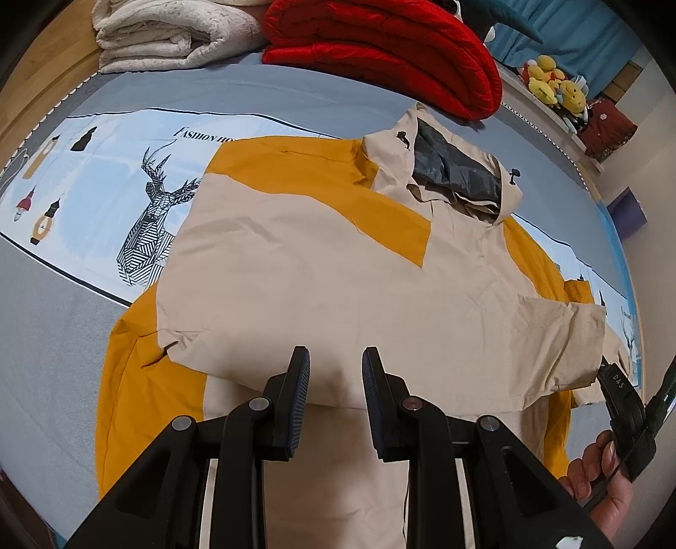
What is the direct line distance between the spot at [416, 95] and the hood at pixel [456, 168] in metres?
0.325 meters

How far away from the viewer does the hood at pixel [456, 168] sit in metres?
0.305 meters

Given the spot at [426, 368] and the spot at [150, 124], return the one closer to the camera.
the spot at [426, 368]

From the spot at [426, 368], how far is the spot at [162, 390] in metres?
0.245 meters

how far away is the spot at [416, 95] from the camera in this shot
Give it in metres.
0.464 meters

